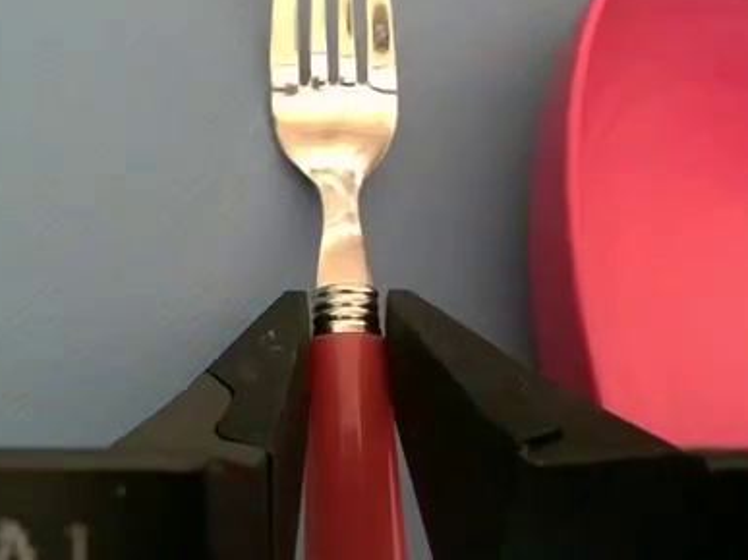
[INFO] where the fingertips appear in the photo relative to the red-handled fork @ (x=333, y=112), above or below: below
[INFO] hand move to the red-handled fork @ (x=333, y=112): left: 0.0 in; up: 1.3 in; forward: 1.1 in
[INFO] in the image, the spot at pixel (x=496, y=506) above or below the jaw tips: below
